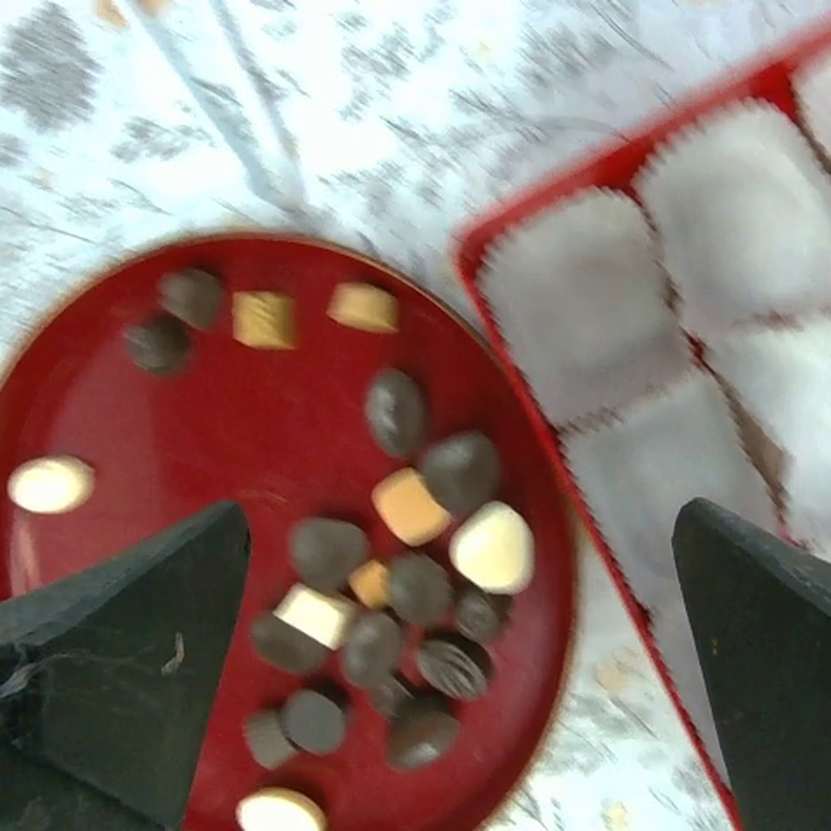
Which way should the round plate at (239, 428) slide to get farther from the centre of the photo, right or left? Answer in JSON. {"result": "left"}
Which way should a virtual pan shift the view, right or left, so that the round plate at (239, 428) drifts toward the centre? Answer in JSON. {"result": "left"}
